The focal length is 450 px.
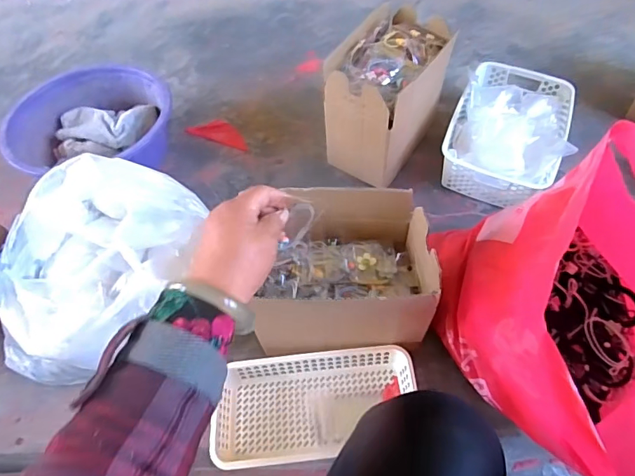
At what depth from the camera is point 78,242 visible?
2.224 feet

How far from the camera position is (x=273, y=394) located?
25.73 inches

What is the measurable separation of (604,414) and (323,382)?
1.192 feet

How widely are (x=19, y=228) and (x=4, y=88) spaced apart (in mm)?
648

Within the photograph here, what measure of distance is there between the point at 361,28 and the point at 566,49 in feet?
2.17

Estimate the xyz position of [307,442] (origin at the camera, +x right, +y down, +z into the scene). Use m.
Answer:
(-0.011, 0.276, 0.635)

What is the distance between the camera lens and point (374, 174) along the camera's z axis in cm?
80.9

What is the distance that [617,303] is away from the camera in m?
0.59

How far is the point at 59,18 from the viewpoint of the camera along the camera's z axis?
124.1cm

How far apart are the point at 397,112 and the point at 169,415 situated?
53.8cm

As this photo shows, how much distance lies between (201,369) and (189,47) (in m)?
1.02

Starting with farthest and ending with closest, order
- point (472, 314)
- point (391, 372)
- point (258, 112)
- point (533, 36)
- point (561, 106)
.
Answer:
point (533, 36), point (258, 112), point (561, 106), point (391, 372), point (472, 314)

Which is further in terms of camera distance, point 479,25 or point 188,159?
point 479,25

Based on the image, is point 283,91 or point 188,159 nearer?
point 188,159

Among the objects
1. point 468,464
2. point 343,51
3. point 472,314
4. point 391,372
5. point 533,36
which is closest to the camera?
point 468,464

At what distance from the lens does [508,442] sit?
753 mm

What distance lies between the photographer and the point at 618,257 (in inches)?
23.04

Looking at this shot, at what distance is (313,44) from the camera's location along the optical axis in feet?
3.67

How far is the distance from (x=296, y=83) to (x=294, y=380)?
0.67m

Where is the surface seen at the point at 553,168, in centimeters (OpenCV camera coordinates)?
(40.9, -12.0, 74.9)

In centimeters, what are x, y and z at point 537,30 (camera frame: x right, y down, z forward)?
(58.5, -55.3, 113.5)

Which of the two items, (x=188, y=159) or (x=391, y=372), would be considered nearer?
(x=391, y=372)

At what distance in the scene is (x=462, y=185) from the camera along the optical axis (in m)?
0.80
